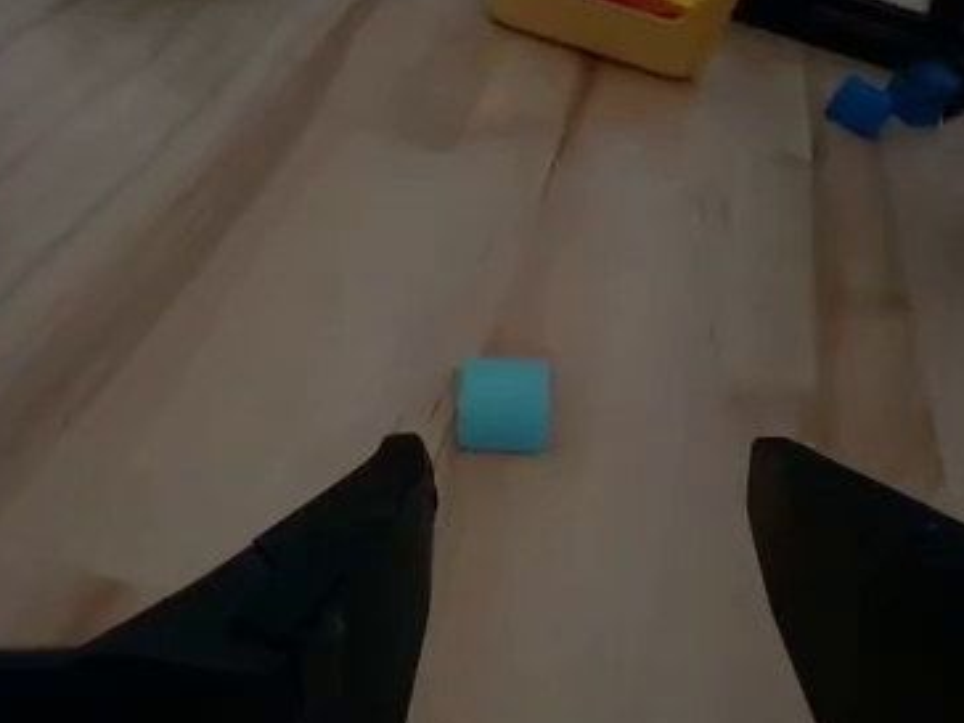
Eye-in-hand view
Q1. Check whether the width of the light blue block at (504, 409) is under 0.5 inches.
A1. no

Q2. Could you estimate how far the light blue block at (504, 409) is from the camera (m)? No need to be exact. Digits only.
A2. 0.29

